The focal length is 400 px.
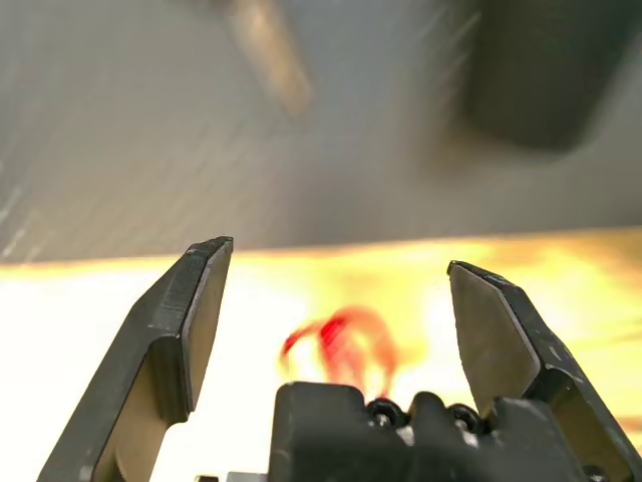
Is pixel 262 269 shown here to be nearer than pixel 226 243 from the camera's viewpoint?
No

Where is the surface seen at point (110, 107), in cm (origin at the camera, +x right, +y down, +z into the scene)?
(-12.7, -8.4, 24.1)

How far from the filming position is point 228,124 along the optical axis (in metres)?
0.261

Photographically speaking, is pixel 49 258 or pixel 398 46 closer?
pixel 398 46

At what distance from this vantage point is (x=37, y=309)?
0.347 meters

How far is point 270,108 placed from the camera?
25.6 cm

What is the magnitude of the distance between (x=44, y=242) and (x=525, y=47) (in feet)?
1.250

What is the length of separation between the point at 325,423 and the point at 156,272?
0.343 metres

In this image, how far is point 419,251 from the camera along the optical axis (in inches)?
14.73

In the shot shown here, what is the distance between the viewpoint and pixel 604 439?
0.213ft

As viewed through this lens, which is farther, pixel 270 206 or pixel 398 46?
pixel 270 206

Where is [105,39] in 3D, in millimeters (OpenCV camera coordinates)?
(-114, -111, 211)

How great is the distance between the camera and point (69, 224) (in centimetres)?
31.0

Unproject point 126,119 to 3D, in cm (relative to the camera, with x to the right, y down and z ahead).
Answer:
(-12.0, -7.9, 24.9)

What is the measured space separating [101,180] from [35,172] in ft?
0.134

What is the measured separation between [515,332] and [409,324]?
0.248 m

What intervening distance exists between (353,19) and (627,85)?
0.693 feet

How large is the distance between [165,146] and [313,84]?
10.8 centimetres

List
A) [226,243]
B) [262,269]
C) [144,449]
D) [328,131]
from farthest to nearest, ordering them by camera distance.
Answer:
1. [262,269]
2. [328,131]
3. [226,243]
4. [144,449]

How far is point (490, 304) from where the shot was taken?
0.099 m

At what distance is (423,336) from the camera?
32.2 cm

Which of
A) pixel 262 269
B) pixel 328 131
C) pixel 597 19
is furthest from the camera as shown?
pixel 262 269

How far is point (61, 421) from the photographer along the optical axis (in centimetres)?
28.7
